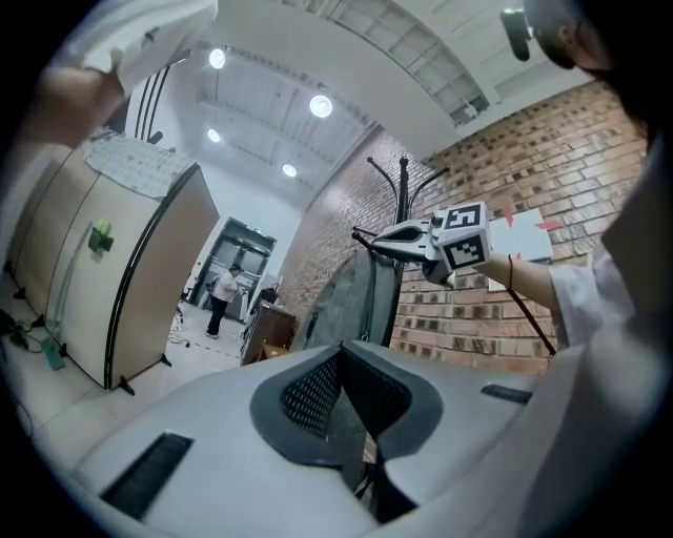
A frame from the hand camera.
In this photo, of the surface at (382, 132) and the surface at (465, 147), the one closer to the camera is the surface at (465, 147).
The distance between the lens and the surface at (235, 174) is 3.9 m.
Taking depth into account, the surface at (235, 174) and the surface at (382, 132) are 4.3 m apart.
